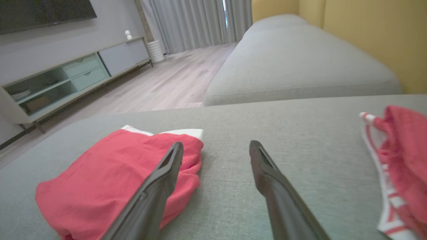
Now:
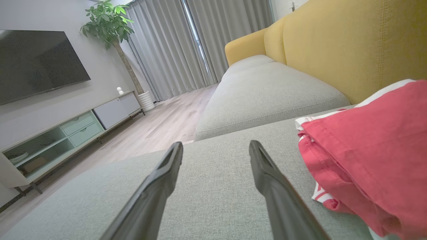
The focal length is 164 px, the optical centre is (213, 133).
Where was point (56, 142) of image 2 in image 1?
[59, 83]
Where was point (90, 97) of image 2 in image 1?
[96, 38]
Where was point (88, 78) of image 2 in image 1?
[95, 16]
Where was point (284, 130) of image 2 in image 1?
[328, 112]
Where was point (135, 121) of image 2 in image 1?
[142, 72]
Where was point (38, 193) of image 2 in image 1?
[41, 133]
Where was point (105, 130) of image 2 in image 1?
[110, 77]
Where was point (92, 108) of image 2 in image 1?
[97, 51]
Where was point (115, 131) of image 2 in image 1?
[121, 80]
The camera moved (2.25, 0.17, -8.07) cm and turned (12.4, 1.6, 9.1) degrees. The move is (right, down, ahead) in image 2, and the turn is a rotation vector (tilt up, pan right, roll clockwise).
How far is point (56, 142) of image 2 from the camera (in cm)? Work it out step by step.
Same point in image 1: (59, 83)
Lens distortion: too large to triangulate
Estimated depth ~ 167.7 cm
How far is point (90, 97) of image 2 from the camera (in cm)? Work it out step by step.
Same point in image 1: (96, 38)
Lens distortion: small
Without the rotation = (96, 38) rotated by (-12.4, -1.6, -9.1) degrees = (89, 97)
Disparity in x = 89 - 90 = -1 px, too small to triangulate
Estimated depth ~ 245.9 cm
